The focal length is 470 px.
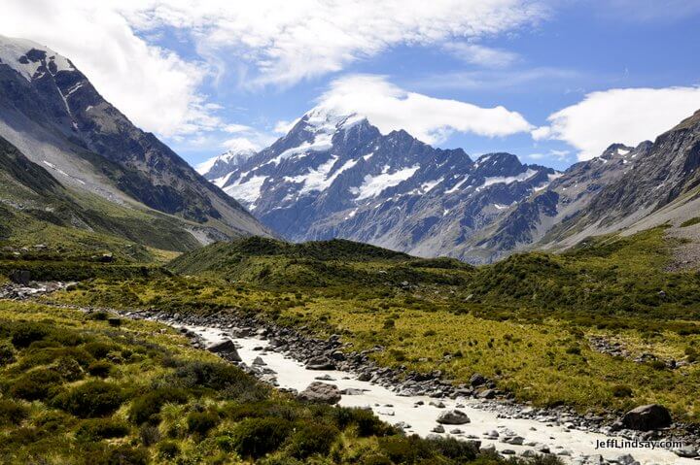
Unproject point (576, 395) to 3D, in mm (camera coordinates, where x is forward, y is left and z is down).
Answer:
(30266, -14409, 10411)

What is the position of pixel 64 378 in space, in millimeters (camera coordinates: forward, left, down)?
(23203, 13945, 7127)

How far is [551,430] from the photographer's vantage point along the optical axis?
2642cm

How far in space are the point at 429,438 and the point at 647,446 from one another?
12.2m

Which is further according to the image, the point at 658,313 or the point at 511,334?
the point at 658,313

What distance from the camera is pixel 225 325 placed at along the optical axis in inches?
2404

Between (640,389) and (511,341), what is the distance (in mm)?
13023

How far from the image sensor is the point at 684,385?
3027 cm

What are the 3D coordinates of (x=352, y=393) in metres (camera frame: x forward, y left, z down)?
(32.22, -0.16, 10.95)

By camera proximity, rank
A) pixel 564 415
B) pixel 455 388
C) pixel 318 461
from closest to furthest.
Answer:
pixel 318 461 < pixel 564 415 < pixel 455 388

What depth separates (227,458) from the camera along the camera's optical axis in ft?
57.5

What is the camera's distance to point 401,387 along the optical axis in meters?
35.0

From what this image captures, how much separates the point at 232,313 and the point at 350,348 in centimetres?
2551

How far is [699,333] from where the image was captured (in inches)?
1774

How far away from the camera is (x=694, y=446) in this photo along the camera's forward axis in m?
24.0

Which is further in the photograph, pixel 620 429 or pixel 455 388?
pixel 455 388

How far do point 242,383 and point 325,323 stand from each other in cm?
3081

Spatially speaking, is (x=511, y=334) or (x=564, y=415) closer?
(x=564, y=415)

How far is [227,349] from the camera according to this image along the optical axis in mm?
40781

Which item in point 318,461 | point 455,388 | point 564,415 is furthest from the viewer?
point 455,388

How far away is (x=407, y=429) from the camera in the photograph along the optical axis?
2481 cm

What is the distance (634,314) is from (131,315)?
74884mm

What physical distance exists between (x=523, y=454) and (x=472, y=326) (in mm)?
30029
